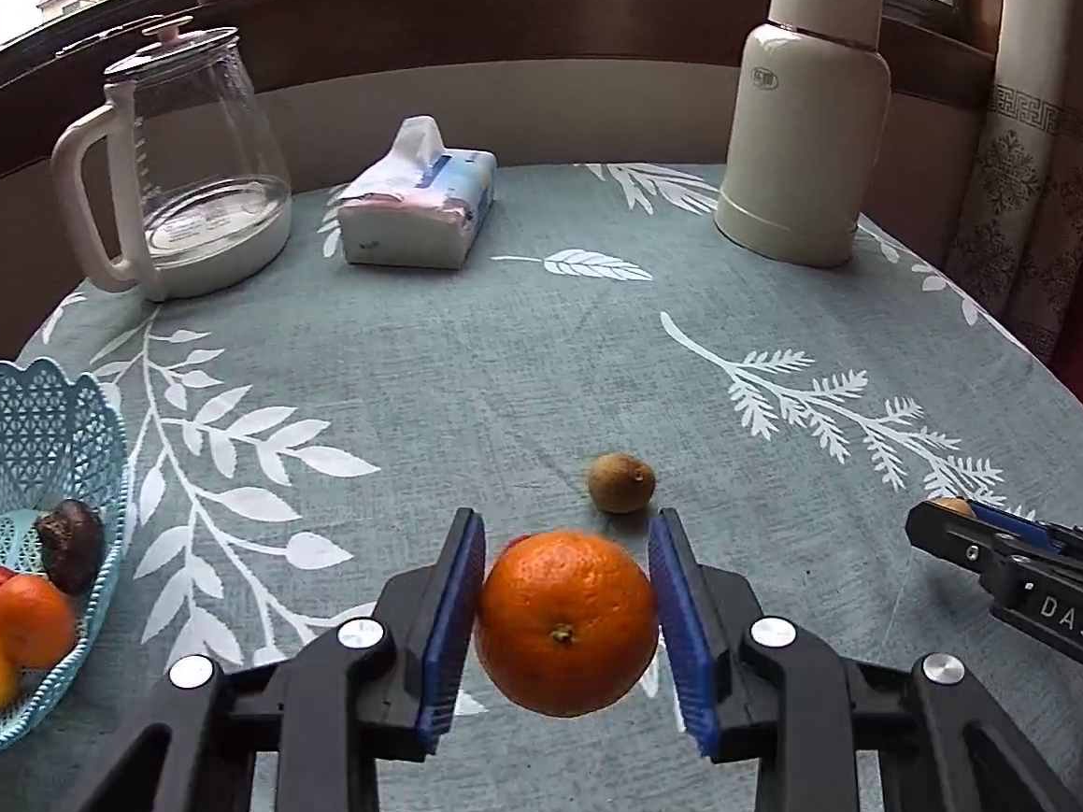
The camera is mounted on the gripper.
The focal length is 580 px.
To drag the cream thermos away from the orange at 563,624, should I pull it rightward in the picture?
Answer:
Yes
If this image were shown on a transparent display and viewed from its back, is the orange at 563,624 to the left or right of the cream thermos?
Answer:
Right
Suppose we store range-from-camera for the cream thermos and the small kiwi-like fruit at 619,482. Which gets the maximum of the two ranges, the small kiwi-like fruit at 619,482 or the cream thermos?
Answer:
The cream thermos
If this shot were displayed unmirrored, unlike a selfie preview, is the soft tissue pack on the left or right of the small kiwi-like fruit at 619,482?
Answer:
Left
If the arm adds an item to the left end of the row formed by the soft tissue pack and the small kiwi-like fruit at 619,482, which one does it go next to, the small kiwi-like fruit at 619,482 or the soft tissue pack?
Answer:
The soft tissue pack
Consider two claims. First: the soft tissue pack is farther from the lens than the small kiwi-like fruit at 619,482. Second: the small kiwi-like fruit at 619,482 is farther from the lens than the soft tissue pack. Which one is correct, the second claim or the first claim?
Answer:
The first claim
